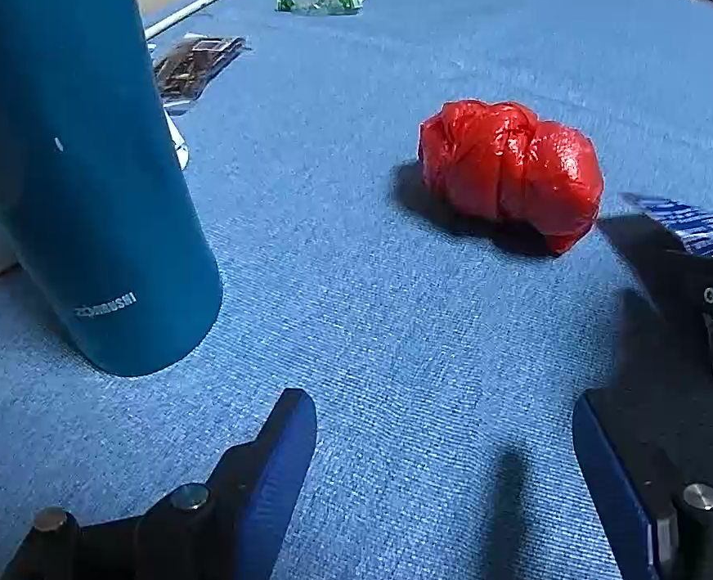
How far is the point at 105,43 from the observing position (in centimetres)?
9.8

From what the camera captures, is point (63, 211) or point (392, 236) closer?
point (63, 211)

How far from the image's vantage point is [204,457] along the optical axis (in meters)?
0.144

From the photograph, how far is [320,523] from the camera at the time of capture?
12.9 cm

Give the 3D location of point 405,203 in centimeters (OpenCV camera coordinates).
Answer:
(2.0, -3.7, 21.0)

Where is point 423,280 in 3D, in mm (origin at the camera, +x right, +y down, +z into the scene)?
(24, -4, 183)

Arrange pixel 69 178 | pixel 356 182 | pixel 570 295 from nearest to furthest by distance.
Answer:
pixel 69 178, pixel 570 295, pixel 356 182

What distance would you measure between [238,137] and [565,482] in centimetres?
22.0

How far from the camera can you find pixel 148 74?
119mm

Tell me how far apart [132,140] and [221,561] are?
3.99 inches

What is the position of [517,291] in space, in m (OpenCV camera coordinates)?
(0.058, 0.001, 0.176)

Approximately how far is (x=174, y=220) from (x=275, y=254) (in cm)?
5.7

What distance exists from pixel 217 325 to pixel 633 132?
0.239 metres

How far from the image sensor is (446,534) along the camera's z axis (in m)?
0.124

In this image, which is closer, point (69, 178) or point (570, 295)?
point (69, 178)

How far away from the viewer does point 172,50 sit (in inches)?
12.54

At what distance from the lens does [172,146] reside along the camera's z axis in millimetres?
141

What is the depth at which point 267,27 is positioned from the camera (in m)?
0.356

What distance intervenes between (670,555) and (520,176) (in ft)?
0.440

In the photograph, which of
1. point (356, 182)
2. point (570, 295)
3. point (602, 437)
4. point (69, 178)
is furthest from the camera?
point (356, 182)

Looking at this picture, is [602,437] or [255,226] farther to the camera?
[255,226]

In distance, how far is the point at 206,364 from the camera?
0.542ft
